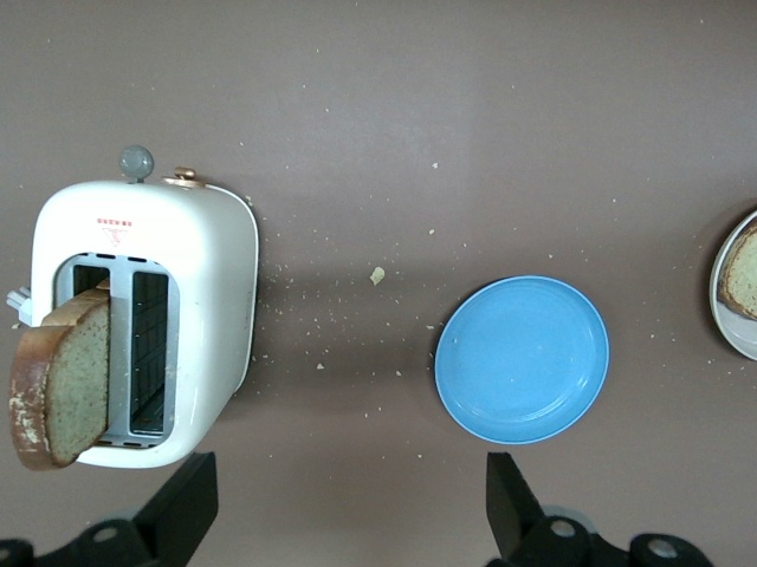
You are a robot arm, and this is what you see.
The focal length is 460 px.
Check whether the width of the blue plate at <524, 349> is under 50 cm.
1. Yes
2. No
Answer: 1
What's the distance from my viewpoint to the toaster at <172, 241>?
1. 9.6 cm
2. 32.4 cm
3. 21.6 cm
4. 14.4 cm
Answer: 2
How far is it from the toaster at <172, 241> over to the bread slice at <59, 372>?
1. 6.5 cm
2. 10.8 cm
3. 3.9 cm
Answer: 2
